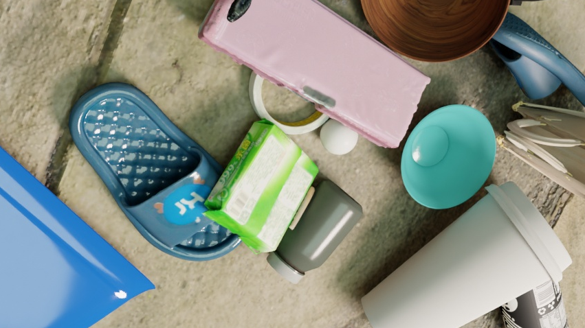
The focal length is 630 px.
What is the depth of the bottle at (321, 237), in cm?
67.8
